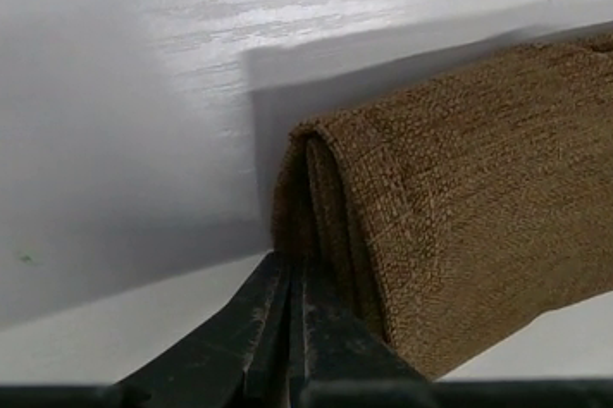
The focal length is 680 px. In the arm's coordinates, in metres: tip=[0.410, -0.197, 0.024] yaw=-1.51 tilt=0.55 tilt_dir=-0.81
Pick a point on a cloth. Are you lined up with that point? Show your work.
Cloth: pixel (512, 188)
Going straight down, the gripper lands at: (277, 241)
Offset right in the image ~ 0.040 m
Offset up in the image ~ 0.021 m
Image right, in the arm's axes = (cos(yaw), sin(yaw)) = (cos(-1.51), sin(-1.51)) = (0.061, -0.998)
Image up, in the arm's axes = (-sin(yaw), cos(yaw)) = (0.998, 0.061)
Move = offset right * image right + offset up * image up = 0.040 * (0.061, -0.998) + 0.021 * (0.998, 0.061) = (0.023, -0.039) m
New position = tip + move = (0.410, -0.197) + (0.023, -0.039) = (0.433, -0.236) m
Distance to move = sqrt(0.023**2 + (-0.039)**2) = 0.045 m
Lined up (within 0.02 m)? 0.045 >= 0.02, so no
